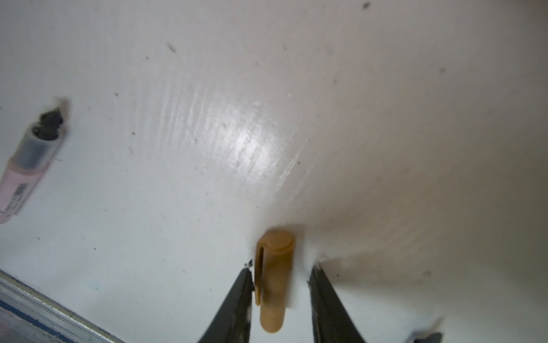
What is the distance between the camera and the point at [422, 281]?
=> The point at [422, 281] appears at a camera distance of 8.3 centimeters.
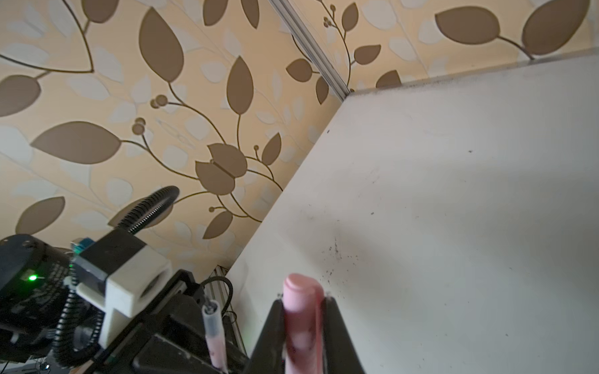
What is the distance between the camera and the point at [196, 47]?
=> The point at [196, 47] appears at a camera distance of 60.6 centimeters.
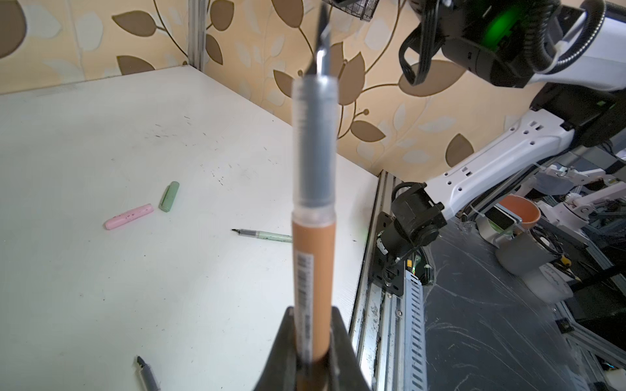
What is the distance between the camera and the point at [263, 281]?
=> The point at [263, 281] appears at a camera distance of 33.8 centimeters.
